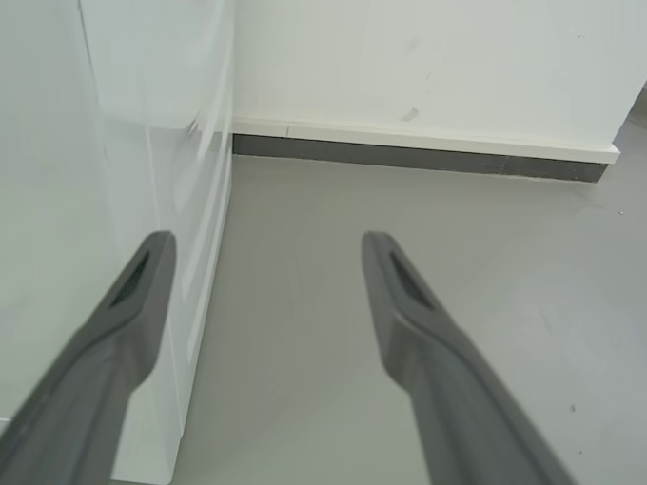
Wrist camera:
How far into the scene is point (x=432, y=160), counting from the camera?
86.9 cm
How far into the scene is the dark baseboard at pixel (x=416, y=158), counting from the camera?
86.5 cm
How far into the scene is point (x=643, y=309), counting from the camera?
70.7 cm
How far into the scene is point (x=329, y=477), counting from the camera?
47.1 cm
